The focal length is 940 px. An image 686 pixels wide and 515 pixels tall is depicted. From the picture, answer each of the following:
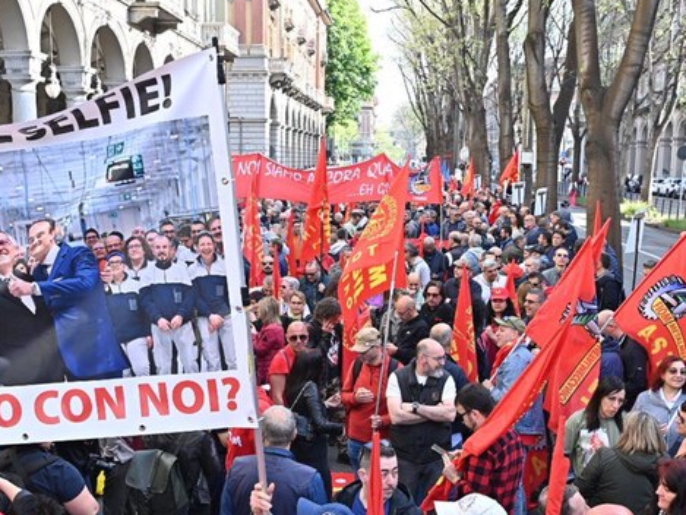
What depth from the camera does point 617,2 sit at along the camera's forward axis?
32.1m

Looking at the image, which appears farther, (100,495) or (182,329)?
(100,495)

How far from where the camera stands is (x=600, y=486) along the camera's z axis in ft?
16.4

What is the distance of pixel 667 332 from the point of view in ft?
23.1

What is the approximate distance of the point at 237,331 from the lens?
3.54 m

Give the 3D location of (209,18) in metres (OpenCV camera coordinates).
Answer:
(-6.01, -10.71, 42.73)

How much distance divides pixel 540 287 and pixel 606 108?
5.08 metres

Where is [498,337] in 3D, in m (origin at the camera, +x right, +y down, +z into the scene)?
(1.32, 0.68, 8.04)

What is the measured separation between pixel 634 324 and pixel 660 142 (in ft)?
249

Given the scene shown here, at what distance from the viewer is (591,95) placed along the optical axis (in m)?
13.8

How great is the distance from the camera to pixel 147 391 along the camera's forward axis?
357 centimetres

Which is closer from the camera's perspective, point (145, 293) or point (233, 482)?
point (145, 293)

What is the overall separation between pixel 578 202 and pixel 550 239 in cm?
4089

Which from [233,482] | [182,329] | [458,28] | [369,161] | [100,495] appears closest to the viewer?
[182,329]

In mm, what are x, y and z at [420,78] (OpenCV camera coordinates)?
(5100, -11837, 63539)

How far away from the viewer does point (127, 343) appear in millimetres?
3634

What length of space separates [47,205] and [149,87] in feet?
2.00

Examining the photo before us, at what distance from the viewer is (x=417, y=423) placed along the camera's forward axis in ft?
21.1

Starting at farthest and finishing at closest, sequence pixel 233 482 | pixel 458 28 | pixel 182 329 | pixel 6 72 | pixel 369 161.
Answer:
1. pixel 458 28
2. pixel 6 72
3. pixel 369 161
4. pixel 233 482
5. pixel 182 329

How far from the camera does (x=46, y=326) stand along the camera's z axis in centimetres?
364

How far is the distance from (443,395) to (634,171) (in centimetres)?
7831

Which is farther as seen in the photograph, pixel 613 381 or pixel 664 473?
pixel 613 381

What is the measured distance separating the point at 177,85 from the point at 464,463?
2.72 m
